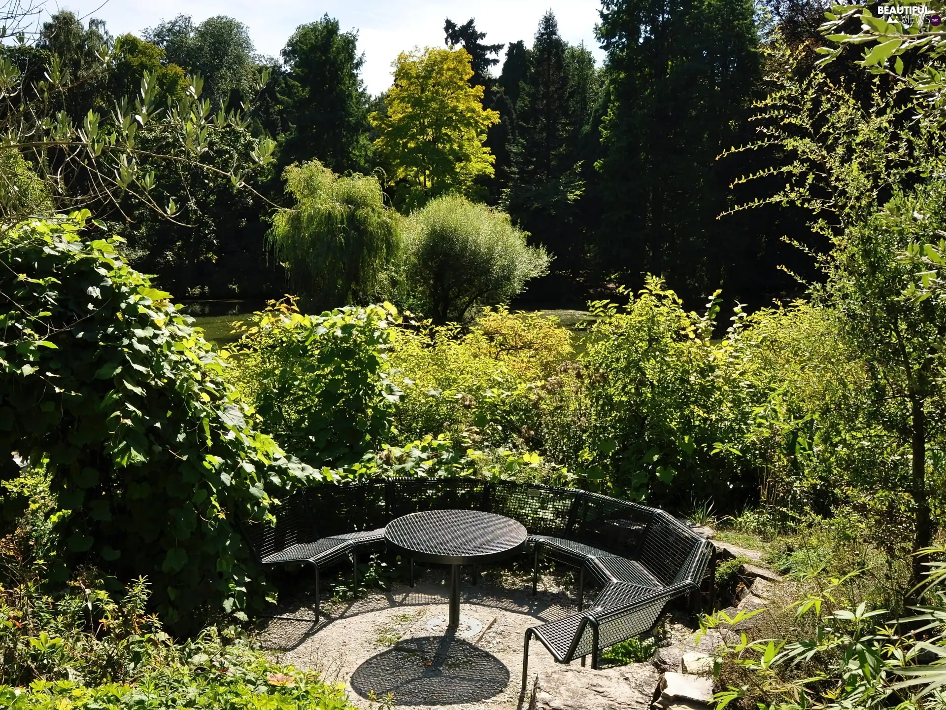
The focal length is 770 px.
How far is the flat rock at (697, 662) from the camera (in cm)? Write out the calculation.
Edges: (682, 662), (713, 662)
True span ≈ 14.8 cm
Apparent span = 713 - 682 = 31 px
Depth = focal length · true span / apparent span = 770 · 14.8 / 31 = 367.6 cm
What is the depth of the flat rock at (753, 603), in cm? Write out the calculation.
Edges: (737, 604), (765, 605)
True span ≈ 16.6 cm
Apparent span = √((765 - 737)² + (605 - 604)²) = 28 px
Depth = focal length · true span / apparent span = 770 · 16.6 / 28 = 456.5 cm
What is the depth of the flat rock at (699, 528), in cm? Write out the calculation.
Edges: (679, 520), (715, 531)
True span ≈ 28.0 cm
Apparent span = √((715 - 679)² + (531 - 520)²) = 38 px
Depth = focal length · true span / apparent span = 770 · 28.0 / 38 = 567.4 cm
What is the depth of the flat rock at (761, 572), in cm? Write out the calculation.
Edges: (740, 568), (783, 578)
True span ≈ 29.0 cm
Apparent span = √((783 - 740)² + (578 - 568)²) = 44 px
Depth = focal length · true span / apparent span = 770 · 29.0 / 44 = 507.5 cm
